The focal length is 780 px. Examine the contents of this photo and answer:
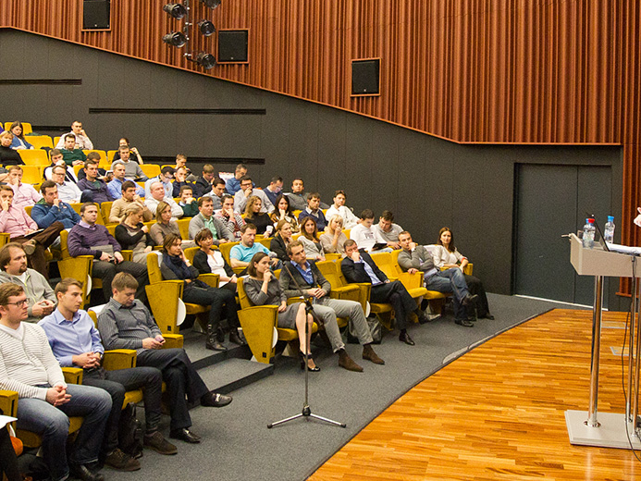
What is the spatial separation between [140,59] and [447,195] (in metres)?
4.23

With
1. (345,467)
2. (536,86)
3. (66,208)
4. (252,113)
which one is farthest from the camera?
(252,113)

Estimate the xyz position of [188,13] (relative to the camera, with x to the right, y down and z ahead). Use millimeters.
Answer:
(-1557, -2669, 9231)

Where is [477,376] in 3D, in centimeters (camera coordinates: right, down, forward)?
(99, 86, 488)

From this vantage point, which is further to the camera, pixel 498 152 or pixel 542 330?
pixel 498 152

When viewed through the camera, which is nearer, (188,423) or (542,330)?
(188,423)

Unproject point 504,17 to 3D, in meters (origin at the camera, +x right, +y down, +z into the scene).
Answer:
(1.83, -2.22, 7.85)

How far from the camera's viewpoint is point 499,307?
7.36 m

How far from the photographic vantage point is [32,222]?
5.39 meters

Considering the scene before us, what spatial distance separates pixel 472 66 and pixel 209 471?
591 cm

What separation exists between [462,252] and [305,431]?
15.7ft

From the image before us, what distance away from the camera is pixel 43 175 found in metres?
6.95

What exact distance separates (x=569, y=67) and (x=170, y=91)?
4.75 m

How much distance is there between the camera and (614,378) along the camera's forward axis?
4835 millimetres

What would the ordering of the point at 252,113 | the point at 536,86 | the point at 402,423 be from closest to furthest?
the point at 402,423 → the point at 536,86 → the point at 252,113

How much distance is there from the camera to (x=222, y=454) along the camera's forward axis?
3.48 meters

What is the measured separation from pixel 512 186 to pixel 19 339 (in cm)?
581

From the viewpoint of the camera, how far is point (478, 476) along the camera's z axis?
3.25 m

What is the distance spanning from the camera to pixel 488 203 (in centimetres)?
809

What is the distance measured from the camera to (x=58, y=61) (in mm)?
9961

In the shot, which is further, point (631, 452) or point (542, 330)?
point (542, 330)

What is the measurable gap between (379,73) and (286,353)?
14.6 feet

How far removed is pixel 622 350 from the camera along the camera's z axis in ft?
16.0
